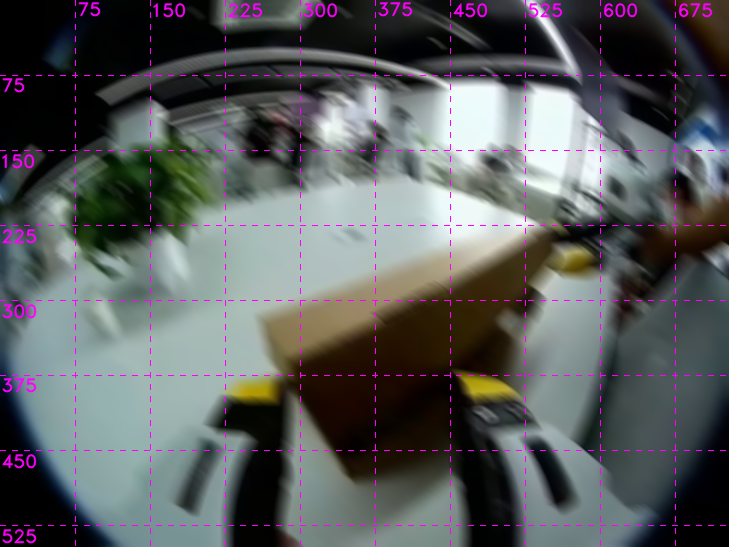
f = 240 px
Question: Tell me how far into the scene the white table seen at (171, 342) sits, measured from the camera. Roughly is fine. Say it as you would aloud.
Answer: Twenty-seven centimetres

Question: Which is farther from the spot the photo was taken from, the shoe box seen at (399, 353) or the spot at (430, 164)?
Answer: The spot at (430, 164)

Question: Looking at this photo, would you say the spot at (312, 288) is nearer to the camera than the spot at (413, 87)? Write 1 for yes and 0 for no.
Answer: 1

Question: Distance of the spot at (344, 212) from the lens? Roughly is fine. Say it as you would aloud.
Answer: Seventy-four centimetres

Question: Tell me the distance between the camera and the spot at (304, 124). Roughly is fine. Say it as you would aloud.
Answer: Two hundred forty-five centimetres

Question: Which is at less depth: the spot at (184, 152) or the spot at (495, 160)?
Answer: The spot at (184, 152)

